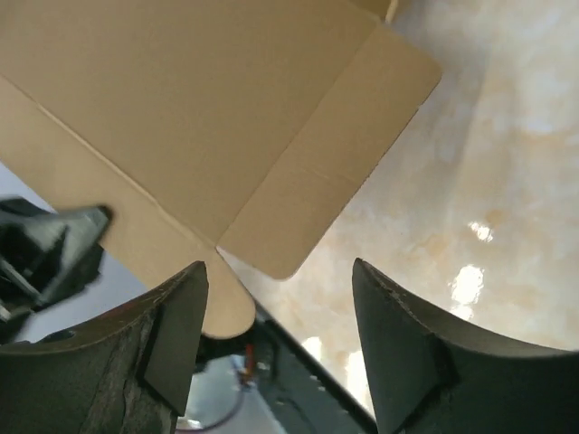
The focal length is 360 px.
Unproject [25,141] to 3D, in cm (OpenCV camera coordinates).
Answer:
(-19.6, -5.8, 26.0)

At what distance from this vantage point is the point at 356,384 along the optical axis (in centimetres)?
34.1

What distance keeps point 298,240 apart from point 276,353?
30.0 cm

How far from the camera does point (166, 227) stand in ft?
0.779

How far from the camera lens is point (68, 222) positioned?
25.8 centimetres

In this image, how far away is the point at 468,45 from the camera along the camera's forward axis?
22.3 centimetres

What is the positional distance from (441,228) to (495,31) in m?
0.126

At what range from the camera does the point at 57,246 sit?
26.3cm

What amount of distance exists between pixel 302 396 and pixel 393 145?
0.310 m

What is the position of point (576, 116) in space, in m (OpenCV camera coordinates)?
(0.146, -0.053, 0.178)

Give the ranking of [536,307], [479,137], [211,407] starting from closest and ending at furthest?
[536,307] → [479,137] → [211,407]

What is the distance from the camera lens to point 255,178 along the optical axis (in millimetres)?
217

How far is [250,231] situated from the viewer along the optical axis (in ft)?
0.718

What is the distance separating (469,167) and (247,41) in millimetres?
161

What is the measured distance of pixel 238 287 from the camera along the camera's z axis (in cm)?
23.5

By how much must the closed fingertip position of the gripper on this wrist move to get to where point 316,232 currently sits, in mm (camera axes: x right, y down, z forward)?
(20, -12, 64)

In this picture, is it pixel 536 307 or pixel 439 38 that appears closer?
pixel 536 307

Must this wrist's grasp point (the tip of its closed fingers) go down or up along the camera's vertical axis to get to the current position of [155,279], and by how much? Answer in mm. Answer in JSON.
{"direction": "down", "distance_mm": 21}

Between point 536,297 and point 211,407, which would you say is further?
point 211,407

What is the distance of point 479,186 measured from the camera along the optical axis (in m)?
0.224

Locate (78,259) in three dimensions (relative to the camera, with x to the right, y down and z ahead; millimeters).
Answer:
(-156, 30, 260)

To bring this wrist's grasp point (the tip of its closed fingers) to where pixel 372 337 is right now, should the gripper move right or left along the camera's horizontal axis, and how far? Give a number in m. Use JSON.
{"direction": "right", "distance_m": 0.031}

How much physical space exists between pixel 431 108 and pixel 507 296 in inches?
5.28

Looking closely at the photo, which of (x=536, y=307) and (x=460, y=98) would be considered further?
(x=460, y=98)

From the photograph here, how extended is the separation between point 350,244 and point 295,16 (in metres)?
0.197

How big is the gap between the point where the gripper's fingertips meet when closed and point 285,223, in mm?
67

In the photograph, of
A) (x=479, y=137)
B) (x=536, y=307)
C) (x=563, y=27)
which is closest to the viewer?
(x=563, y=27)
